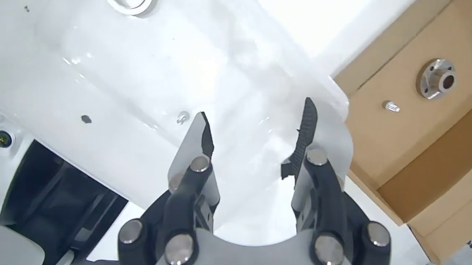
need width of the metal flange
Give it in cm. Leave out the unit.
5
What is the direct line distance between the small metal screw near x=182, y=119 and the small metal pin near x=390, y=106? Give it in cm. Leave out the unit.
29
